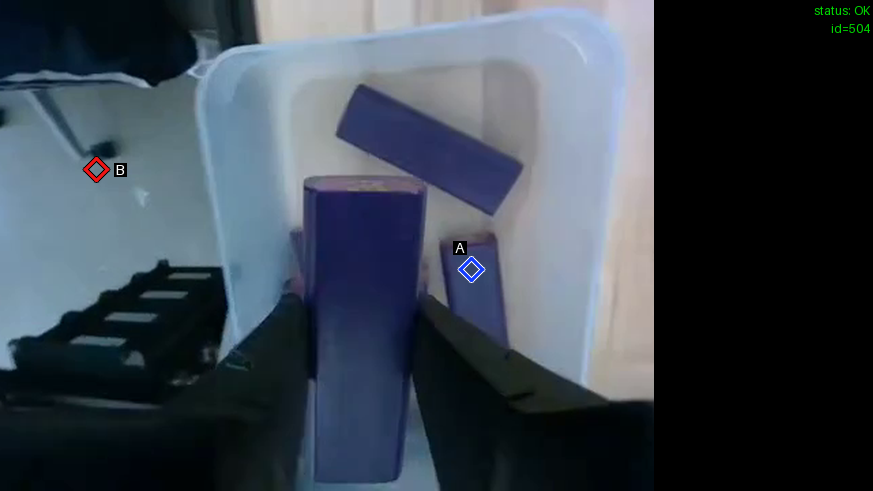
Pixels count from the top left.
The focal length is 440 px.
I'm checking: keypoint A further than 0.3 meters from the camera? no
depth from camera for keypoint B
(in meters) 1.239
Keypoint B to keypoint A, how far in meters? 1.283
